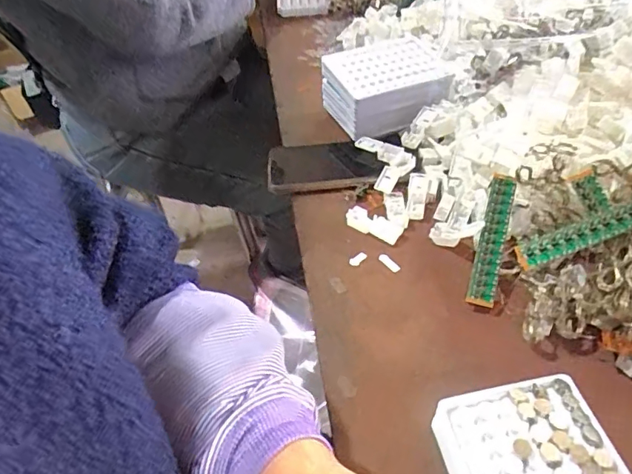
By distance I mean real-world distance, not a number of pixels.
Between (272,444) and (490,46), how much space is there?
48.4 cm

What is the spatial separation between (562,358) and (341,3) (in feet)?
2.569

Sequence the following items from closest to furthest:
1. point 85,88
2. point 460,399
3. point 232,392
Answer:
point 232,392, point 460,399, point 85,88

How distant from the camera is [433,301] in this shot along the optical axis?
41.2 centimetres

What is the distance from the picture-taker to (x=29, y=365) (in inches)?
8.20

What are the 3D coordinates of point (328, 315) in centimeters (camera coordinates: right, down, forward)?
(1.1, 6.6, 42.2)

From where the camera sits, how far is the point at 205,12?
758 mm

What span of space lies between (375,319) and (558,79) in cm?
33.0

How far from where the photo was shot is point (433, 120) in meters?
0.573

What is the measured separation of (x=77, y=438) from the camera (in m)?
0.214

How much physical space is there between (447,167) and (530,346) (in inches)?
8.94

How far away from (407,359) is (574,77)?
1.152ft

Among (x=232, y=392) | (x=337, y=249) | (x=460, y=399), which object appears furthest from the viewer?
(x=337, y=249)

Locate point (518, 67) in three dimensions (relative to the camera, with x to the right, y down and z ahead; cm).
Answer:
(23.3, -19.5, 55.7)

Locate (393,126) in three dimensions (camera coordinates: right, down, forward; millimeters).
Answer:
(93, -133, 595)

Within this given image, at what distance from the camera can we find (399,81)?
57.7 cm

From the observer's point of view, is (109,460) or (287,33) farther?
(287,33)

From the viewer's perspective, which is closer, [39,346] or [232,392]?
[39,346]

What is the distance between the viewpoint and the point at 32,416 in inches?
8.13

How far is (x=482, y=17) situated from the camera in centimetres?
71.5

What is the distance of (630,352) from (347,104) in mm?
386

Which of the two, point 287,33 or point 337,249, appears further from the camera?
point 287,33

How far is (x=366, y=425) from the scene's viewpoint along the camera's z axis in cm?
34.8
